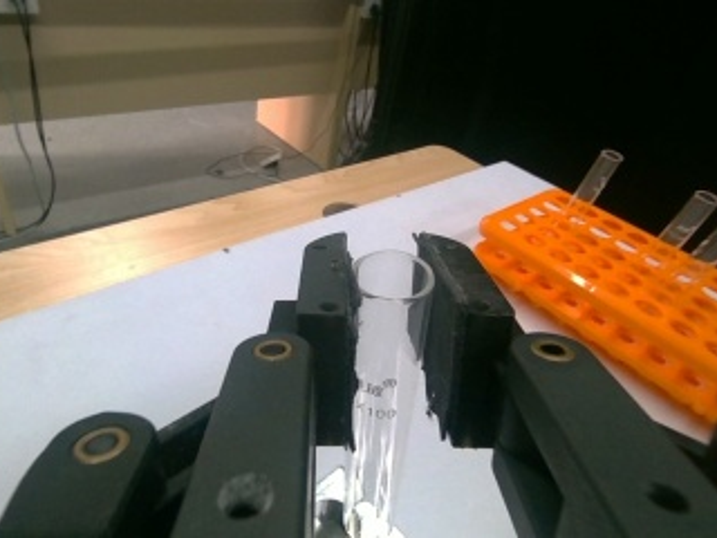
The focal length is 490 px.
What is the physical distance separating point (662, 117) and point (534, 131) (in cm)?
29.5

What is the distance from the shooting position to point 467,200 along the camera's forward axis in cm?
52.1

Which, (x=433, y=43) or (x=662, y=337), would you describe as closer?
(x=662, y=337)

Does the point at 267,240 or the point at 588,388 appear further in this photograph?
the point at 267,240

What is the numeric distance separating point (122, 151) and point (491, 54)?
4.549ft

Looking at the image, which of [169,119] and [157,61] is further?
[169,119]

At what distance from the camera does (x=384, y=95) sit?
144.0 cm

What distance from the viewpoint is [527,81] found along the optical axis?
1.205m

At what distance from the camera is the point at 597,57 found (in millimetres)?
1055

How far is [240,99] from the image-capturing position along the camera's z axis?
1.615m

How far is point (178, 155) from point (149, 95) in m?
0.474

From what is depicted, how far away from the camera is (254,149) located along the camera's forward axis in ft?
6.666

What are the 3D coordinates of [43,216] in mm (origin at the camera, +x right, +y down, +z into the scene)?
(-965, -161, 1434)

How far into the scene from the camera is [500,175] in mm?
584

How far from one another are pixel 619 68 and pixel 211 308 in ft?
3.405

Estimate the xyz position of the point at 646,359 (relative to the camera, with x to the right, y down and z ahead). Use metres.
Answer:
(0.192, 0.061, 0.334)

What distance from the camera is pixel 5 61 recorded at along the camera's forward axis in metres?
1.138

